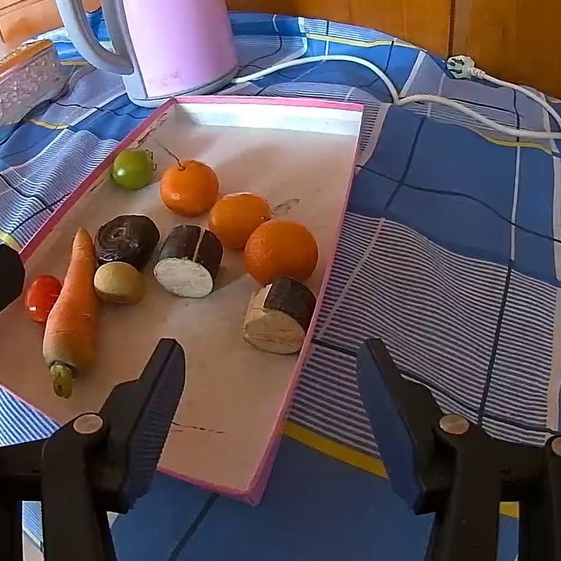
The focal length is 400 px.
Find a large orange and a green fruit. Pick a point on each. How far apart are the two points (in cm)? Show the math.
Large orange: pixel (279, 248), depth ≈ 20.2 cm
Green fruit: pixel (133, 170), depth ≈ 28.7 cm
Offset across the image ≈ 12.3 cm
Depth offset = 28.7 − 20.2 = 8.5 cm
Total distance = √(offset across the image² + depth offset²) = √(12.3² + 8.5²) = 15.0 cm
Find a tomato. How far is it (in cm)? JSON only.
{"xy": [43, 292], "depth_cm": 20.5}
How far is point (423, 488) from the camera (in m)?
0.061
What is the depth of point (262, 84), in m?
0.420
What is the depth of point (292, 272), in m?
0.201
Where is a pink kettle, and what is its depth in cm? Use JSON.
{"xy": [165, 12], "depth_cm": 34.8}
